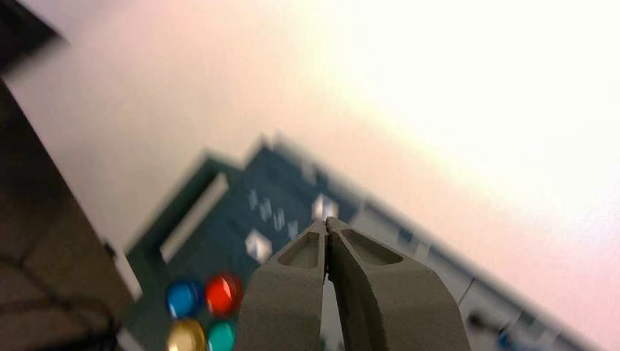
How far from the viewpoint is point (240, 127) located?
1.253ft

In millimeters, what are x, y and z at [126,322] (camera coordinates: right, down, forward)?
(-148, 122, 251)

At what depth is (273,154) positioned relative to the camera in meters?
0.274

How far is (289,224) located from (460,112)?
24.0 cm

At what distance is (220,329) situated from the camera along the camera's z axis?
0.234 metres

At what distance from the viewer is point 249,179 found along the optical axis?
0.886 ft

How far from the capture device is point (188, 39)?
0.431 metres

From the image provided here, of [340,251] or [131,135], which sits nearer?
[340,251]

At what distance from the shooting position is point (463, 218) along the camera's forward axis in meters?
0.321

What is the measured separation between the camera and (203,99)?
40.0 cm

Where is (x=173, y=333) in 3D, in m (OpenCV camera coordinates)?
(-0.104, 0.123, 0.238)

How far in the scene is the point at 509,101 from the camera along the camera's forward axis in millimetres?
349

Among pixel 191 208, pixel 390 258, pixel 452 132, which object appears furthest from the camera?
pixel 452 132

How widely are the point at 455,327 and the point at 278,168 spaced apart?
0.696 feet

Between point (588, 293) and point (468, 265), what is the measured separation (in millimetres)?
159

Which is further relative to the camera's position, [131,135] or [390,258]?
[131,135]

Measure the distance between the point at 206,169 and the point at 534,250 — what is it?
32.6 centimetres

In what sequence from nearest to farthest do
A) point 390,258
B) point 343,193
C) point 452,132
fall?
point 390,258 → point 343,193 → point 452,132

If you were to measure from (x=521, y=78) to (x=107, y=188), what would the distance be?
20.09 inches

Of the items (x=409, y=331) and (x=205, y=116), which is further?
(x=205, y=116)

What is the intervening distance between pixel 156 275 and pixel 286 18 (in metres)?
0.350

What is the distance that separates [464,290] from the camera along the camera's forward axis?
22.7cm

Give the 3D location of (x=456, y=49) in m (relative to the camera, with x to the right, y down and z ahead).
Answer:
(0.179, -0.151, 0.374)
